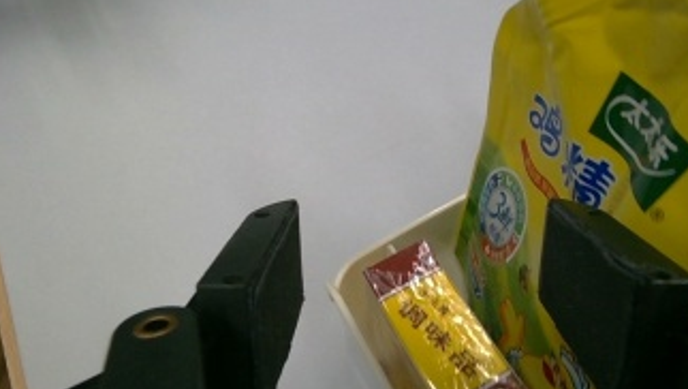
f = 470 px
Does the camera see the point at x=441, y=1 at a greater distance than the yellow pouch @ x=614, y=159?
Answer: yes
which one closer to camera, the small yellow-and-red box @ x=445, y=340 or the point at x=637, y=379?
Answer: point at x=637, y=379
which of the point at x=524, y=48 and the point at x=377, y=82 does the camera see from farther away
Answer: point at x=377, y=82
Between the point at x=321, y=82 and the point at x=511, y=103, which is further from where the shot was taken?
Answer: point at x=321, y=82
